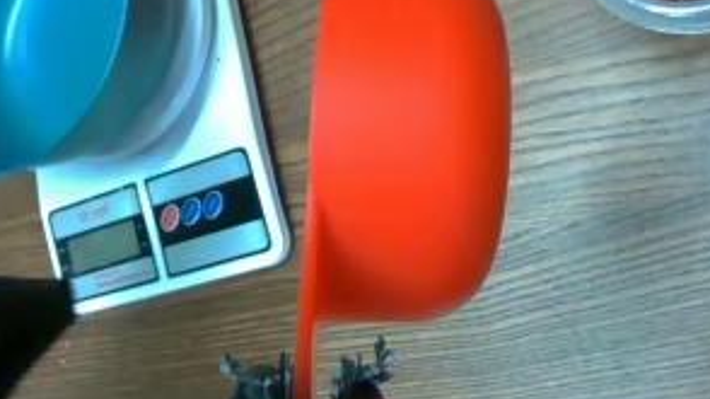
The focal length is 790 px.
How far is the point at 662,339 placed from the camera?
1.129 ft

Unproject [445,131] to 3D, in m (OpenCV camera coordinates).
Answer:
(0.010, -0.008, 0.090)

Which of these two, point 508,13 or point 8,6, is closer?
point 508,13

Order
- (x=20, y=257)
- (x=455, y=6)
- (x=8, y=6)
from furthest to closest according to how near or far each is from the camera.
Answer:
(x=20, y=257), (x=8, y=6), (x=455, y=6)

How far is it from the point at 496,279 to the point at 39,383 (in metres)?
0.291

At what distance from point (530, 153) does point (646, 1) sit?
0.105m

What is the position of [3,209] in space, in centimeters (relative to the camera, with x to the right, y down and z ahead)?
(-22.9, 0.6, 50.5)

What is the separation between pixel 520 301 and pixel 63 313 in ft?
0.654

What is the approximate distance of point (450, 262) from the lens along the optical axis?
9.5 cm

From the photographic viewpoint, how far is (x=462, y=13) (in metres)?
0.095

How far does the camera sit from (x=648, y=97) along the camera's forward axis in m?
0.348

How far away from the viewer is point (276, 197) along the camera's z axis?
0.408 meters

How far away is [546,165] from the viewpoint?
1.199 ft

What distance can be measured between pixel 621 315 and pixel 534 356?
0.043 meters

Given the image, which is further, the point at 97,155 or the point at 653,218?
the point at 97,155

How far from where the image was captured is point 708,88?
0.338 metres

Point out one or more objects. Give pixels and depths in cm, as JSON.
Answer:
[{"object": "white scale", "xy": [196, 8], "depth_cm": 40.2}, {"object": "orange scoop", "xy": [409, 139], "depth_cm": 9.0}, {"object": "blue bowl", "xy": [10, 8], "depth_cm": 44.2}]

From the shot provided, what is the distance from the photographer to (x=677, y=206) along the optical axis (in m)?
0.343
